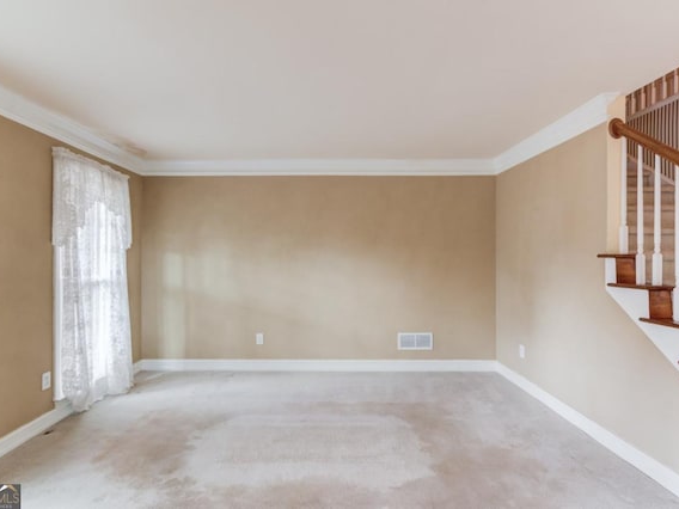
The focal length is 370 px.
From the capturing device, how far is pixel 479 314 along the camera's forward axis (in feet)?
14.4

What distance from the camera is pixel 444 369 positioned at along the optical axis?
4.34m

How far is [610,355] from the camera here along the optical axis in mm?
2667

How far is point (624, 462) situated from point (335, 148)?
11.3 feet

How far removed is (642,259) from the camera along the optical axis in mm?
2424

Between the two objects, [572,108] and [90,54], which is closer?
[90,54]

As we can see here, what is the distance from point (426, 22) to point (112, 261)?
11.3 ft

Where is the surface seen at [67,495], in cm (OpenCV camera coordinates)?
(-156, 138, 205)

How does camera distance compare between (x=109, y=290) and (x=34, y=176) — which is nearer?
(x=34, y=176)

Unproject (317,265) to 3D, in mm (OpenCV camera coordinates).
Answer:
(-270, 136, 4377)

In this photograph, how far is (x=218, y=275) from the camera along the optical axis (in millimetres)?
4352

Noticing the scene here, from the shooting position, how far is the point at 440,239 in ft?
14.4

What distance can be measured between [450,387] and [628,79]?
295 cm

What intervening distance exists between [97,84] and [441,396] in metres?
3.78

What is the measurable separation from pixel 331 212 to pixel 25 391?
127 inches

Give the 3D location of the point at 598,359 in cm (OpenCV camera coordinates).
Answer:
(192, 78, 278)

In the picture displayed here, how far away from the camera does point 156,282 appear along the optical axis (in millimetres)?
4345

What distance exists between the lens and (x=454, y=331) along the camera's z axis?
14.3ft

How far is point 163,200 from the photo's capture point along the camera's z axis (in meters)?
4.34

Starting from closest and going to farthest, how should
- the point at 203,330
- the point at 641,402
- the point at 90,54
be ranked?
the point at 90,54 < the point at 641,402 < the point at 203,330

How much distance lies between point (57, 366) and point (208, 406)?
127 cm

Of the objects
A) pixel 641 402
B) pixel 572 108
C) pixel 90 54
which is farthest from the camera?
pixel 572 108
